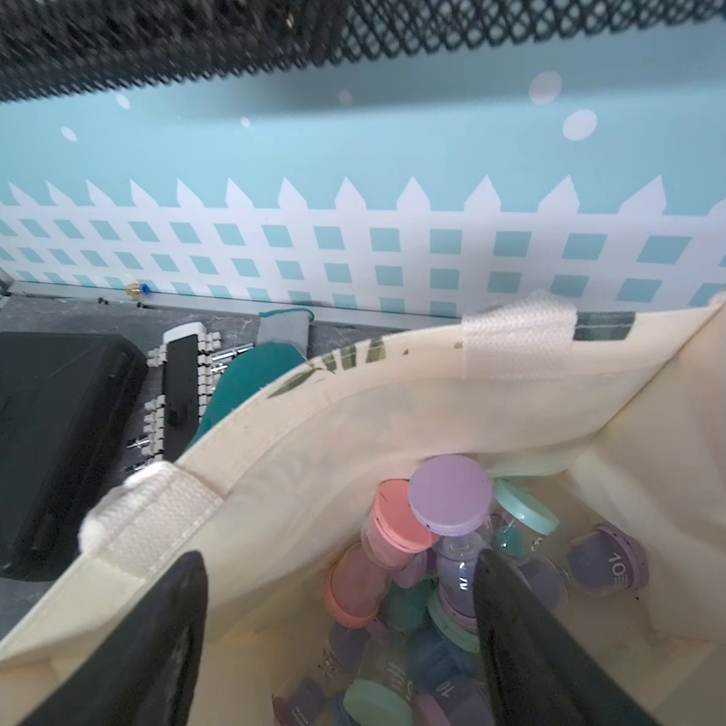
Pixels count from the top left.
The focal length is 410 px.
fingertip-to-lilac hourglass at (451, 497) distance: 5.2 inches.
